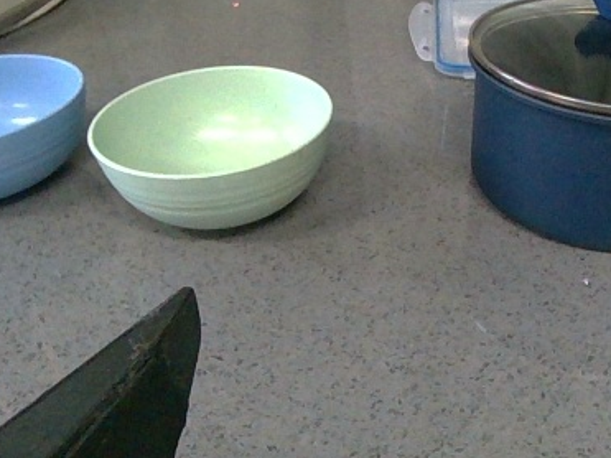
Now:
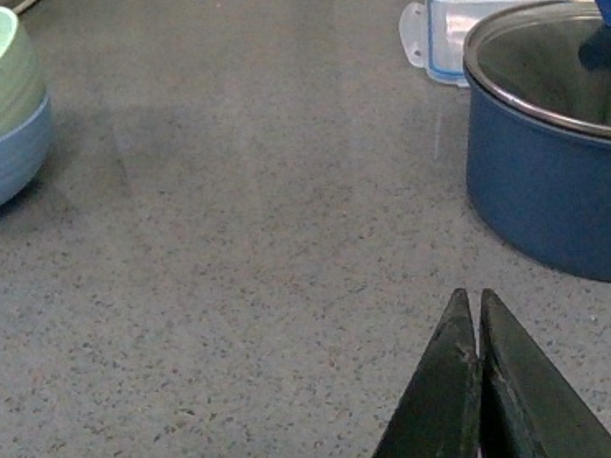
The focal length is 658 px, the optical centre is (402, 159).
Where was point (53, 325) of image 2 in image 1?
[92, 285]
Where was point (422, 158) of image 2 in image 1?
[430, 143]
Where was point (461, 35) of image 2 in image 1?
[467, 28]
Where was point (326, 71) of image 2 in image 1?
[339, 65]
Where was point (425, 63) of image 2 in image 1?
[433, 57]
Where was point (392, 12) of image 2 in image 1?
[402, 11]
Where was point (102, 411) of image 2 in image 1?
hidden
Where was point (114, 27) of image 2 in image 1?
[137, 24]
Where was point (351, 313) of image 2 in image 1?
[364, 277]
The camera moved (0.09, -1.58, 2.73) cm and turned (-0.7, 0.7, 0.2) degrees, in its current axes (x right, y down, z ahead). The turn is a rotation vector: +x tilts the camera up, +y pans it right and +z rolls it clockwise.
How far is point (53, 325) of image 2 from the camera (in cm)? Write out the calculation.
Same point in image 1: (92, 285)
Lens distortion: small
Without the rotation = (92, 285) rotated by (0.7, -0.7, -0.2) degrees = (83, 278)
Disparity in y = 278 − 325 = -47 px
Pixels from centre = 278 − 159 = 119 px
Depth = (focal length × move down − pixels from centre × move ahead) ÷ disparity = (658 × (-1.58) − 119 × 2.73) ÷ (-47) = (-1039.64 − 324.87) ÷ (-47) = -1364.51 ÷ (-47) = 29.0 cm
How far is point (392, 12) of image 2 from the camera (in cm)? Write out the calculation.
Same point in image 1: (402, 11)
Lens distortion: small
Without the rotation = (402, 11) rotated by (0.7, -0.7, -0.2) degrees = (393, 3)
Disparity in y = 3 − 12 = -9 px, too small to triangulate
Depth by eye ≈ 64.1 cm
